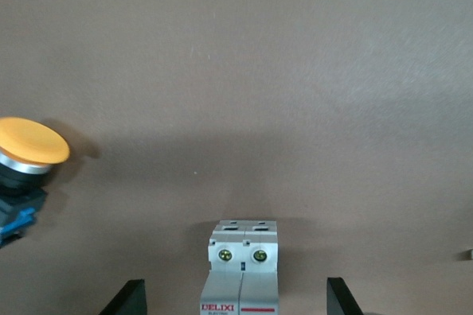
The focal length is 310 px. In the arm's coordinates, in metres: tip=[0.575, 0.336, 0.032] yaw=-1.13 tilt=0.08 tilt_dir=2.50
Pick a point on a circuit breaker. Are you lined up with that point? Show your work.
Circuit breaker: at (243, 294)
Where the gripper would land: (236, 284)
Offset right in the image ≈ 0.005 m
Offset up in the image ≈ 0.006 m (measured in the arm's xy plane; from this camera angle, the point appears below the landing spot)
Image right, in the arm's axes = (cos(yaw), sin(yaw)) = (cos(-1.13), sin(-1.13)) = (0.427, -0.904)
Image up, in the arm's axes = (-sin(yaw), cos(yaw)) = (0.904, 0.427)
Move = offset right × image right + offset up × image up = 0.005 × (0.427, -0.904) + 0.006 × (0.904, 0.427) = (0.008, -0.002) m
New position = tip + move = (0.575, 0.336) + (0.008, -0.002) = (0.583, 0.334) m
Length of the move = √(0.008² + (-0.002)²) = 0.008 m
Lined up (within 0.02 m)? 0.008 < 0.02, so yes
